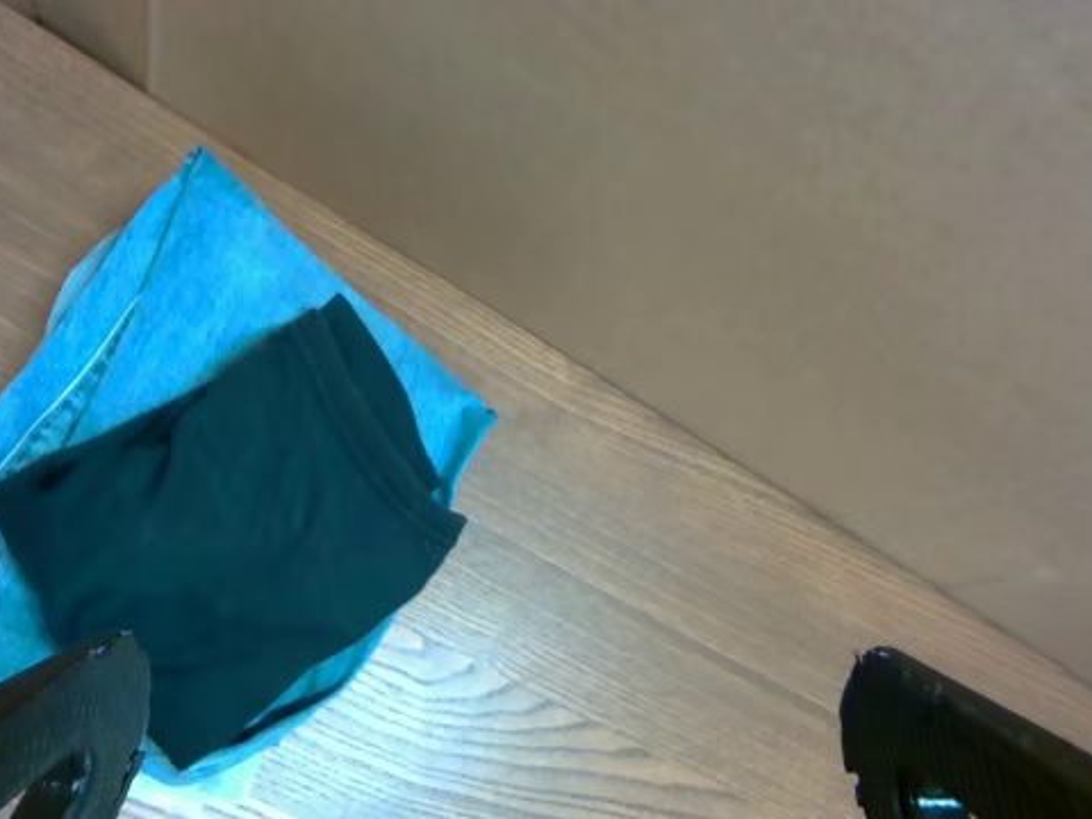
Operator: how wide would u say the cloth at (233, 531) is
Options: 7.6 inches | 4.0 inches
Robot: 7.6 inches
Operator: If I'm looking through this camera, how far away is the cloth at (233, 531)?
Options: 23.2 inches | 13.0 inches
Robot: 13.0 inches
